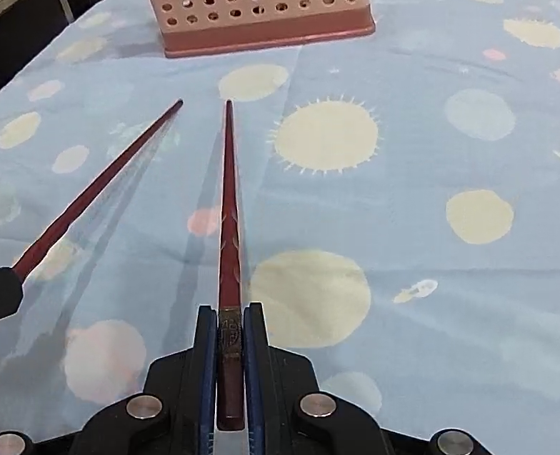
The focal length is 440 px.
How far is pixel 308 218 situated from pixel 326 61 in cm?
15.4

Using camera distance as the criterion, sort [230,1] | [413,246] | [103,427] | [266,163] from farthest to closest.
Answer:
[230,1] > [266,163] > [413,246] > [103,427]

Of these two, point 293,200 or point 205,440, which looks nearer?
point 205,440

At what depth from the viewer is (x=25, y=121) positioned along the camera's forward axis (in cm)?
33.3

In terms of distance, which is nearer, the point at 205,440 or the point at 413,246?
the point at 205,440

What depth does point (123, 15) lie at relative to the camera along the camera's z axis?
1.546 ft

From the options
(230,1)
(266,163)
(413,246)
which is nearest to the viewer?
(413,246)

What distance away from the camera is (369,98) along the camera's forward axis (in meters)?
0.276

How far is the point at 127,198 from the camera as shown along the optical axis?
0.815 ft

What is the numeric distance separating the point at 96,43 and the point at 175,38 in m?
0.130

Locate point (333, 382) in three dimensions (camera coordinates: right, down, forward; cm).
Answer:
(2.2, 6.0, 16.5)

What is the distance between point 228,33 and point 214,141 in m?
0.130

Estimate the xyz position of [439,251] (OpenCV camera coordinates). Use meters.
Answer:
(0.074, 0.011, 0.196)

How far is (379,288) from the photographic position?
0.189 m

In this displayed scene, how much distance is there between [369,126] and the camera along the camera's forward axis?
10.16 inches

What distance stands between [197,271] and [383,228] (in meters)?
0.091

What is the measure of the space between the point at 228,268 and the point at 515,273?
0.129 meters

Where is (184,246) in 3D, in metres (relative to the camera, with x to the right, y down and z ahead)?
(-0.048, 0.010, 0.220)

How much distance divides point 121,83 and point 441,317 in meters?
0.308

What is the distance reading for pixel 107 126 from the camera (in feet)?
0.997

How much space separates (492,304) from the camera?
17.3cm

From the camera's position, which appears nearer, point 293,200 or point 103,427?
point 103,427

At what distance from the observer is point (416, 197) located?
218 mm
